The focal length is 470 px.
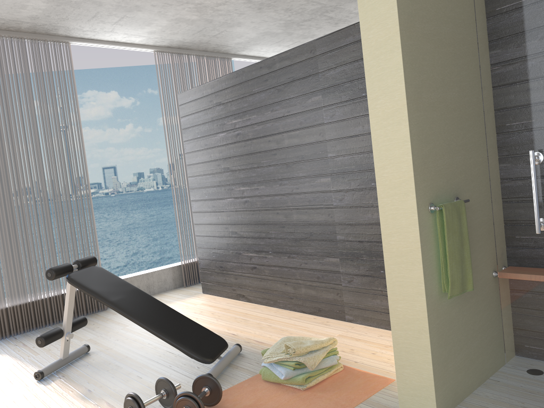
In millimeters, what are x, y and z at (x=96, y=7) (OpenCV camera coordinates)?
(-1483, -1668, 3992)

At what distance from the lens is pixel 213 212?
187 inches

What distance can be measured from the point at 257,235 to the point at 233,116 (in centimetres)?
111

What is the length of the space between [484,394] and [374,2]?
75.7 inches

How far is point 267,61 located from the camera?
3.89m

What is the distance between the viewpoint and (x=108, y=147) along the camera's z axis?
107 feet

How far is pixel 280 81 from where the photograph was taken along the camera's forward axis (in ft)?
12.5

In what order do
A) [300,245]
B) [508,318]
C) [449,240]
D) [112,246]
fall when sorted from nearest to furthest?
[508,318] < [449,240] < [300,245] < [112,246]

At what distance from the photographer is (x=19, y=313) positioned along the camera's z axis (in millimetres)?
4316

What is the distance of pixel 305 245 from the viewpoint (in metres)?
3.83

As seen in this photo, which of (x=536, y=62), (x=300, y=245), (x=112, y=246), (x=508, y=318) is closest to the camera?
(x=536, y=62)

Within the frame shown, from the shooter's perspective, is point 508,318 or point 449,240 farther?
point 449,240

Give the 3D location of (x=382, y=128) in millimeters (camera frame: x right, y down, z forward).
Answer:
(500, -339, 2127)

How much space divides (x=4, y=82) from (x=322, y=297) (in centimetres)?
344

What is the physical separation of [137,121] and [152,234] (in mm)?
7967

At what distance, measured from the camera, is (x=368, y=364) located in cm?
281

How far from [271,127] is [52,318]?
9.17 ft

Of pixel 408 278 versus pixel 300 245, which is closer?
pixel 408 278

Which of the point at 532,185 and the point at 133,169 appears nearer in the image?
the point at 532,185

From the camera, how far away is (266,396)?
8.34 feet

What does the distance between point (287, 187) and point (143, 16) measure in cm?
210

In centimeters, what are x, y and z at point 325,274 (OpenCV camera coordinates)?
(42, 56, 371)

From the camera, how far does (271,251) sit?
416 cm
